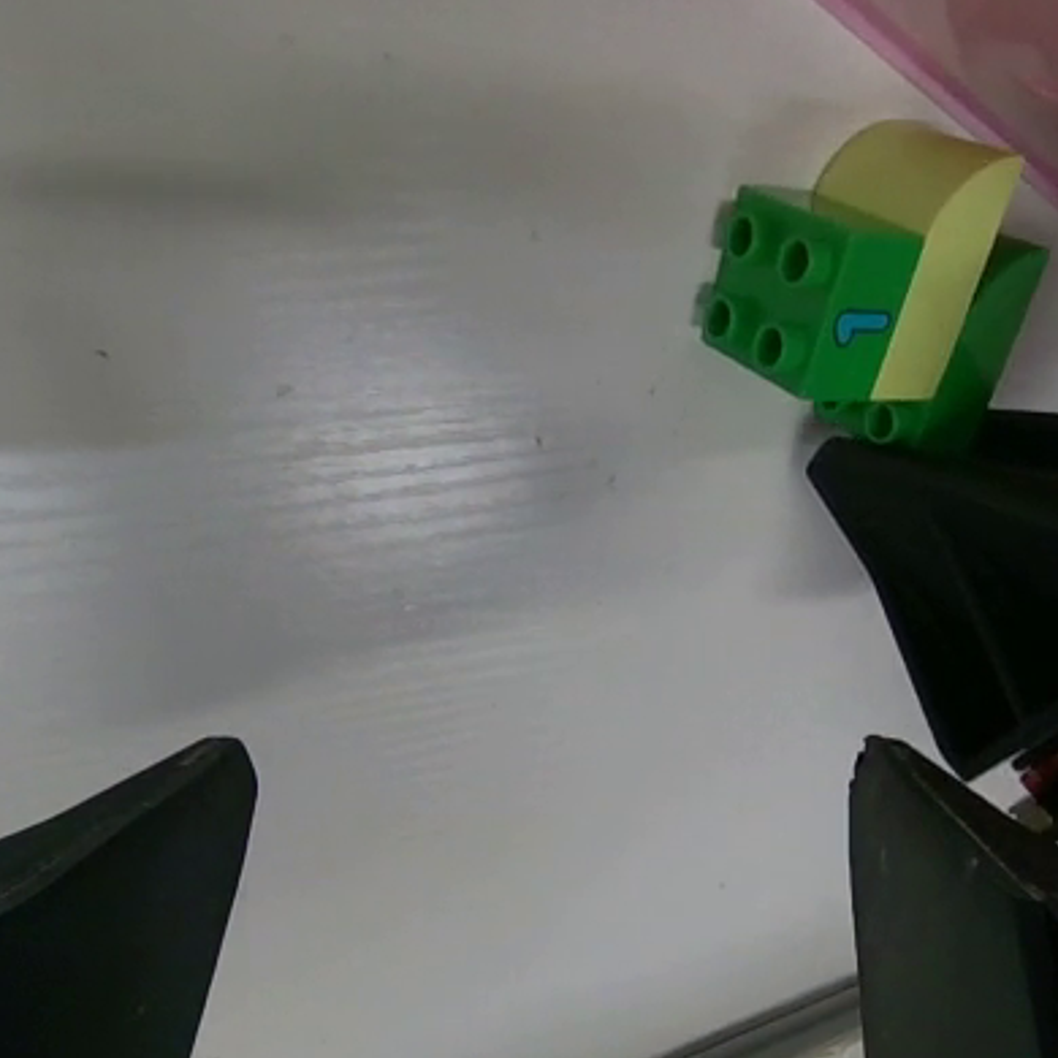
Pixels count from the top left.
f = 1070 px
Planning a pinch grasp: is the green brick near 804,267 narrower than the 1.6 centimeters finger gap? no
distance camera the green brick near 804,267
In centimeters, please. 19.6 centimeters
